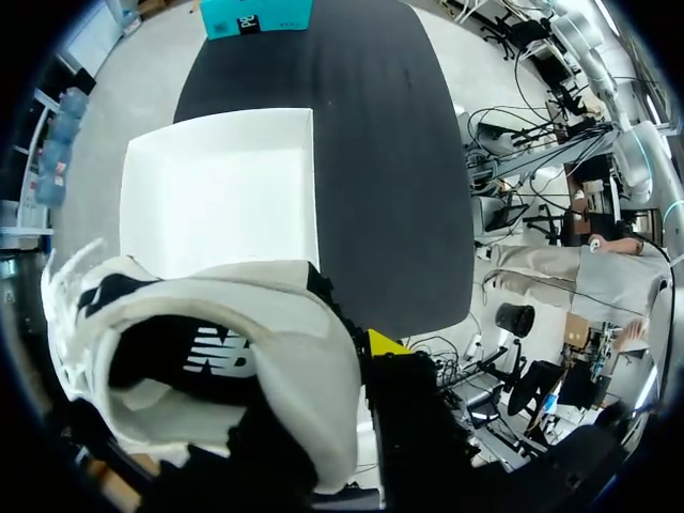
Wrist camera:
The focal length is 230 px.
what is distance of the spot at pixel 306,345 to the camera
approx. 0.075 m

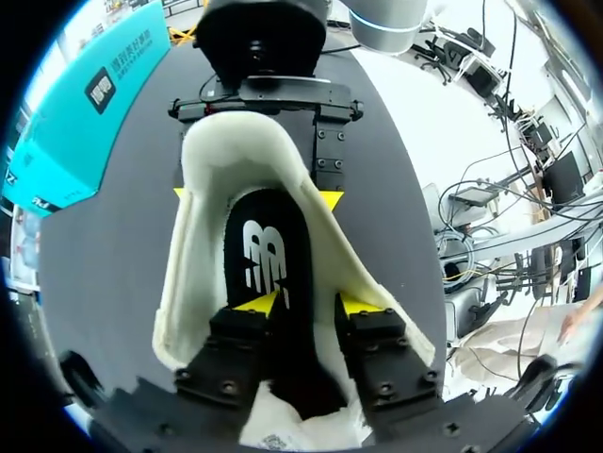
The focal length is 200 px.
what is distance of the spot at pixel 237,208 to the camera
approx. 0.126 m

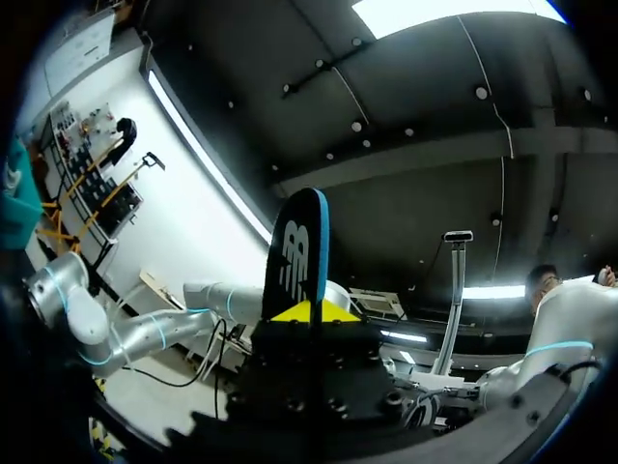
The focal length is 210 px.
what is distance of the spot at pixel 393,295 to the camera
approx. 3.048 m

